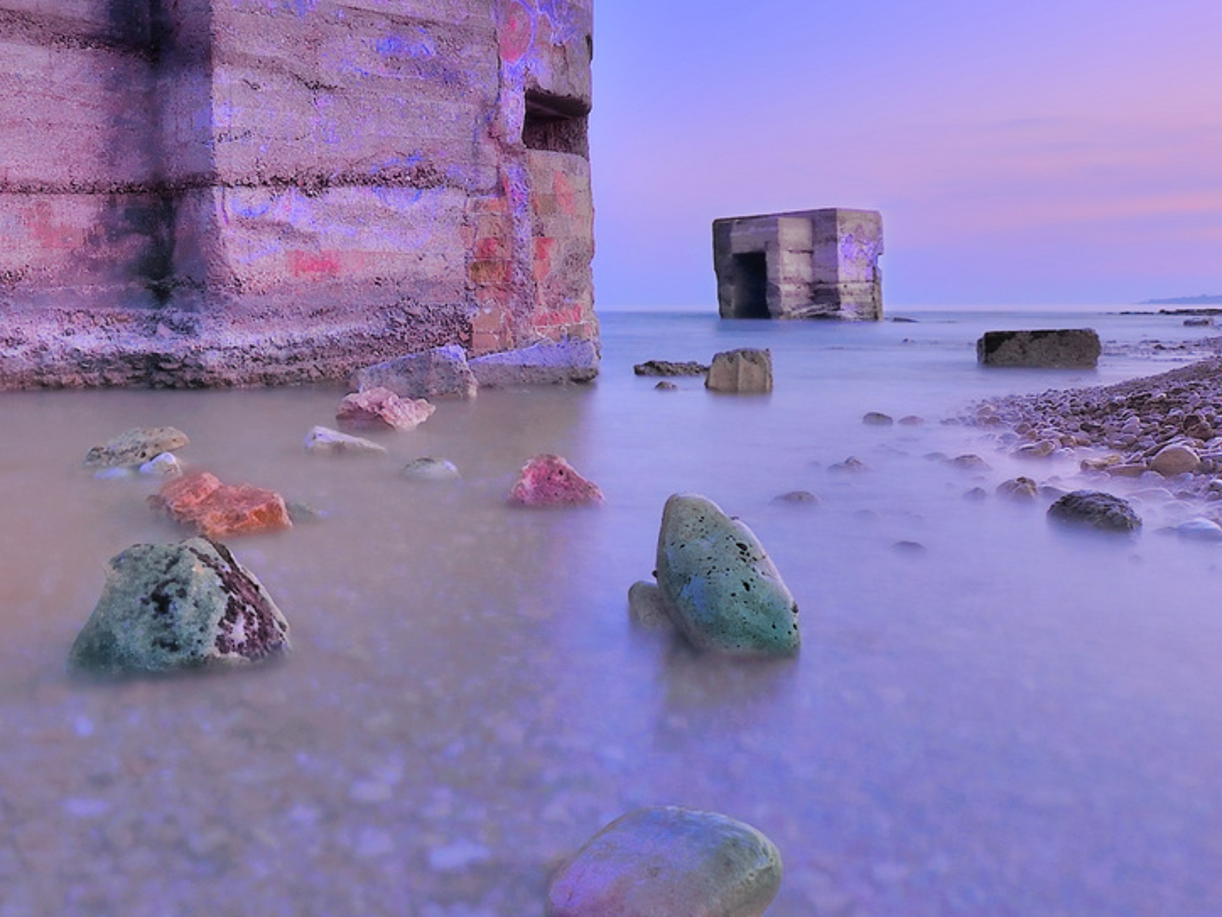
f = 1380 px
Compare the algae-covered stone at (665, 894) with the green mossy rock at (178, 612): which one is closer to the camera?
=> the algae-covered stone
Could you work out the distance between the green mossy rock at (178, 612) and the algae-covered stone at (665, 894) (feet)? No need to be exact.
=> 3 ft
